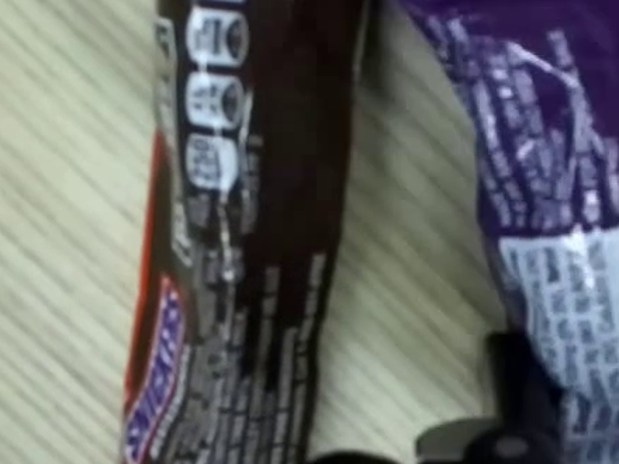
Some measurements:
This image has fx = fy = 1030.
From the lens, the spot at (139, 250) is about 7.2 inches away.
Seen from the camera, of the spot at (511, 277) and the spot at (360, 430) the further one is the spot at (360, 430).
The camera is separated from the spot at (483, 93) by 5.4 inches.
